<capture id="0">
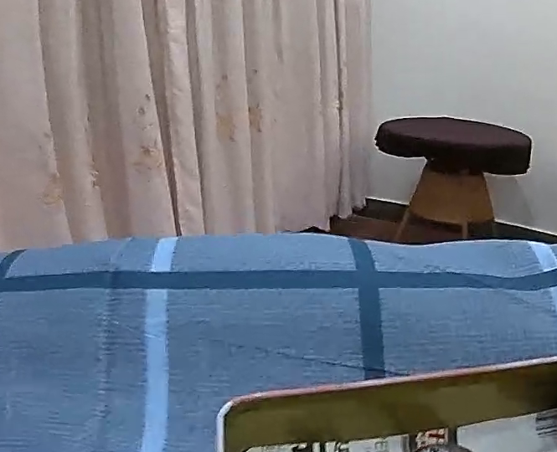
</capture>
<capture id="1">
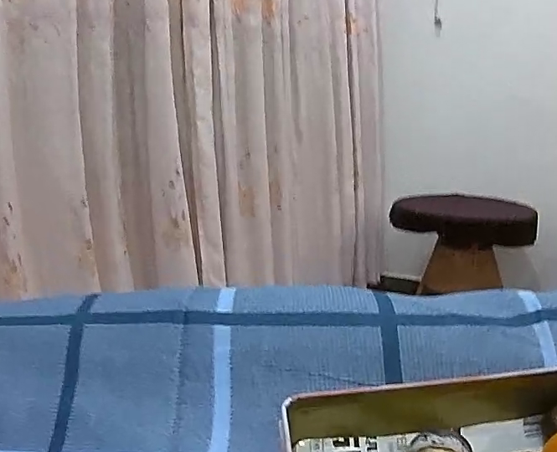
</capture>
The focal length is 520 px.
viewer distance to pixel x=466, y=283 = 199.3 centimeters
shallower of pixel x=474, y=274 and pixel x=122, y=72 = Pixel x=122, y=72
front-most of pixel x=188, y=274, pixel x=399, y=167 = Pixel x=188, y=274
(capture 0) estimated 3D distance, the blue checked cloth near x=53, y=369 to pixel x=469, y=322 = 21.2 centimeters
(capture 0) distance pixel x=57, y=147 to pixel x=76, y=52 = 23.1 centimeters
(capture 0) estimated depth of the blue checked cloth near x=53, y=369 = 24.0 centimeters
